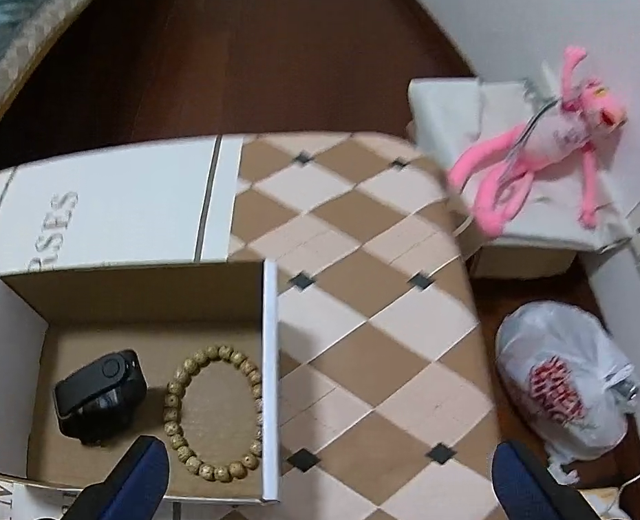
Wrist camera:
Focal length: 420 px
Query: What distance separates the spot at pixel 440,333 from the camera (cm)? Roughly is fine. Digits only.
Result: 28
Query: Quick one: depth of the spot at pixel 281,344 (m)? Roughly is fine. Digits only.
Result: 0.27
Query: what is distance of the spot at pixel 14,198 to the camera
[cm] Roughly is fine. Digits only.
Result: 34
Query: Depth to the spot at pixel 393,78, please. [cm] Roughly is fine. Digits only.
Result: 125
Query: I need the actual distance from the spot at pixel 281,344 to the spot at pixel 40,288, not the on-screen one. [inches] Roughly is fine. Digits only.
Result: 6
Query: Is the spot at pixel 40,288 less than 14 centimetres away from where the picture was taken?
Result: No.
